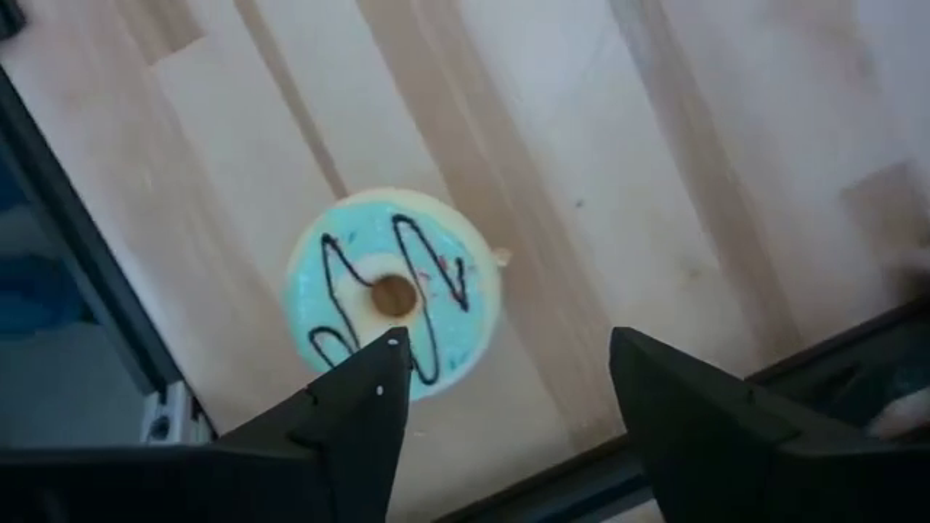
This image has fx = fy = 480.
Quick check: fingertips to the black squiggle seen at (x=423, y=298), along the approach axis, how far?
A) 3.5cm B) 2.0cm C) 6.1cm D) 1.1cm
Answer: C
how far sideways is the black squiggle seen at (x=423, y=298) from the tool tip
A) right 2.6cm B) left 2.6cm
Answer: B
